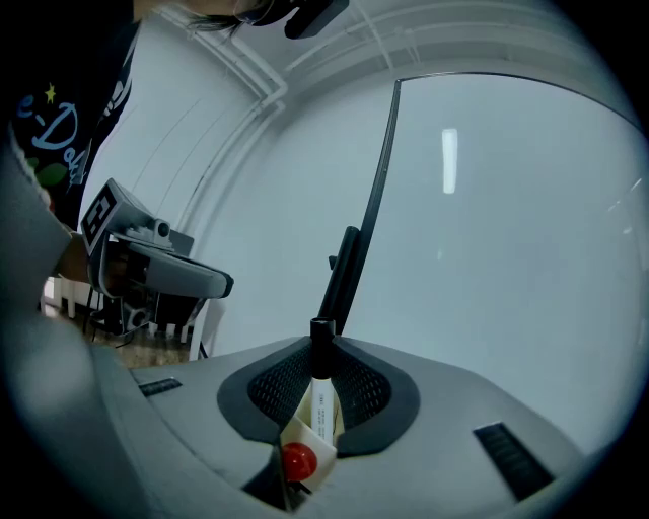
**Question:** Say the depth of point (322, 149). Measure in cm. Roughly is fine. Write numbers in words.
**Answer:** Ninety-one centimetres

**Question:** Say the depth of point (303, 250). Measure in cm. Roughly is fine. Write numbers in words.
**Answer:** Seventy-three centimetres

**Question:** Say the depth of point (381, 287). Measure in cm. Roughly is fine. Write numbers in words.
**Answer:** Forty-eight centimetres

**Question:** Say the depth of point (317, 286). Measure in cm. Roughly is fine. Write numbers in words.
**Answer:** Sixty-two centimetres

